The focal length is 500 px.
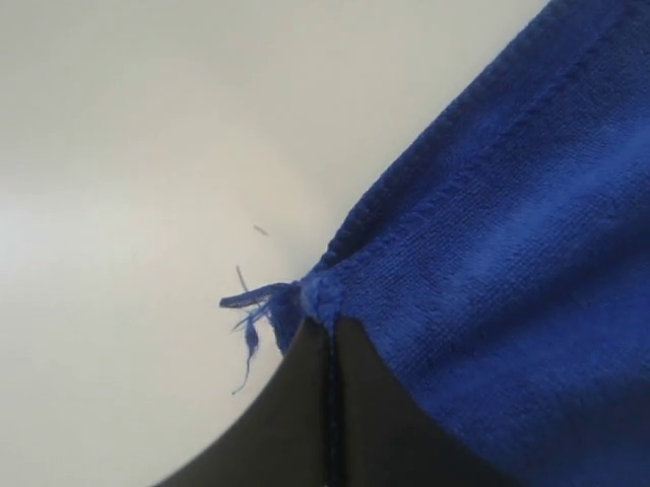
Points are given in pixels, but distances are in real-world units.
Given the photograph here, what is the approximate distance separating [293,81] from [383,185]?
54 millimetres

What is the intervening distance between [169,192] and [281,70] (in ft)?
0.222

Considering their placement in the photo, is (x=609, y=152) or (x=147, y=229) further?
(x=147, y=229)

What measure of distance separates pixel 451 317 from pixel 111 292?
0.142 m

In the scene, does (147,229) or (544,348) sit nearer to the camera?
(544,348)

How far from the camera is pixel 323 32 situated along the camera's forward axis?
0.188 metres

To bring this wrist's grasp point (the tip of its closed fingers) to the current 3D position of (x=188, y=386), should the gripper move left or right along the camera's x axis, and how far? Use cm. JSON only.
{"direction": "left", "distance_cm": 5.6}

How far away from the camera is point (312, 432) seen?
72 millimetres

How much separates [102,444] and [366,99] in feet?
0.588

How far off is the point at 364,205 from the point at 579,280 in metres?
0.072

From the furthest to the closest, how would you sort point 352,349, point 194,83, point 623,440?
point 194,83, point 623,440, point 352,349

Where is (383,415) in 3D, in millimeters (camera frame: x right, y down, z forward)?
(9, 29, 76)

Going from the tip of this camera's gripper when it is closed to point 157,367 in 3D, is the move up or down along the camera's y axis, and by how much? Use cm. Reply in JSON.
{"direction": "down", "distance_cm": 2.8}

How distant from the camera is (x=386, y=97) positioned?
0.180 metres

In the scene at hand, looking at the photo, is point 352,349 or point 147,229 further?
point 147,229

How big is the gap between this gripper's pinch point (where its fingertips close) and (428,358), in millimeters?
52

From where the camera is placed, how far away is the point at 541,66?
16.7 cm

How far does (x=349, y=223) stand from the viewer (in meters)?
0.177

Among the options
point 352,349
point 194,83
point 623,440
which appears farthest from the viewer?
point 194,83

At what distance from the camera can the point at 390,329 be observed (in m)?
0.161

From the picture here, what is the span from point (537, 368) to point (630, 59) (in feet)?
0.328

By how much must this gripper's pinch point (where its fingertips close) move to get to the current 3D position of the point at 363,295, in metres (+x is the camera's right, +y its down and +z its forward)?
(0.012, -0.007, 0.046)

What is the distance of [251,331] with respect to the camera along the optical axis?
0.631ft

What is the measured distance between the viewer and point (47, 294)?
0.738 ft

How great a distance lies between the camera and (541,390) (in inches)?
5.94

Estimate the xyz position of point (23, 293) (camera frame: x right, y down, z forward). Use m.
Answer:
(-0.136, 0.033, 0.229)

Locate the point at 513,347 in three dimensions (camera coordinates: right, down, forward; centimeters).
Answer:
(6.0, 4.0, 15.8)
